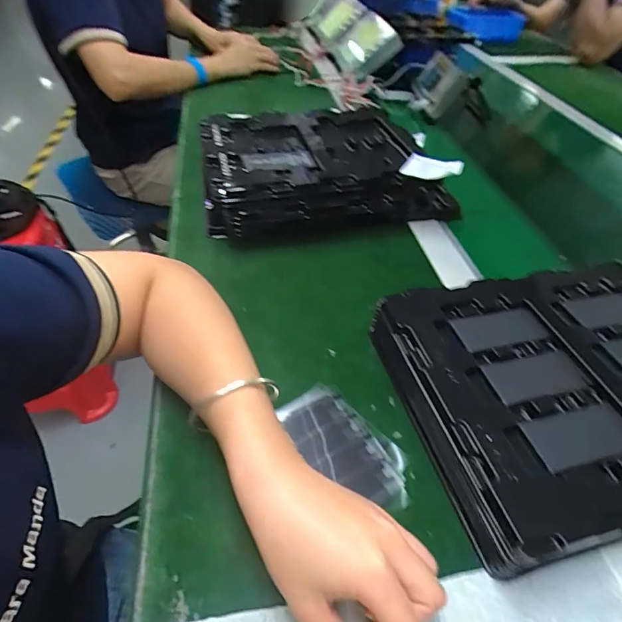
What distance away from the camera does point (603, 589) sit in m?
0.262

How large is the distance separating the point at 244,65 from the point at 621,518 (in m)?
0.999

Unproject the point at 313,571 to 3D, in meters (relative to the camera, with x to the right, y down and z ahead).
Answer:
(0.001, 0.137, 0.218)

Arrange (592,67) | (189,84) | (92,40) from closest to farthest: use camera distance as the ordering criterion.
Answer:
(92,40)
(189,84)
(592,67)

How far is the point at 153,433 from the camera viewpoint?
1.044 ft

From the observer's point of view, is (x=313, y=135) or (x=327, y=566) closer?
(x=327, y=566)

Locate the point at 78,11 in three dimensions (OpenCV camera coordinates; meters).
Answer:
(-0.397, -0.511, 0.712)

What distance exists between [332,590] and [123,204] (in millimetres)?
1103

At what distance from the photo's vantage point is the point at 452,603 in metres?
0.253

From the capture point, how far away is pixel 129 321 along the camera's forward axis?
323 mm

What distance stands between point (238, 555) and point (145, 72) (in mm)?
785

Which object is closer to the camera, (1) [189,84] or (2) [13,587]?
(2) [13,587]

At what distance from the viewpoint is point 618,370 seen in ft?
1.087

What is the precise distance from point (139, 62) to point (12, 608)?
782 millimetres

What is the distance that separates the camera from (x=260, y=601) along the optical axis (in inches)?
9.81

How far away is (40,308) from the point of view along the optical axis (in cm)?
24.4

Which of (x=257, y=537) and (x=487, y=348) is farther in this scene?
(x=487, y=348)

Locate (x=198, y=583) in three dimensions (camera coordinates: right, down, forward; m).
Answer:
(-0.069, 0.166, 0.254)

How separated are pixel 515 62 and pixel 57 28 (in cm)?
117.3

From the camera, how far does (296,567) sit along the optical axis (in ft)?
0.725

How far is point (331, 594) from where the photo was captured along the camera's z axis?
21.7cm

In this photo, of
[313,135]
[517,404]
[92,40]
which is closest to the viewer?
[517,404]

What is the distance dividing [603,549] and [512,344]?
0.149m
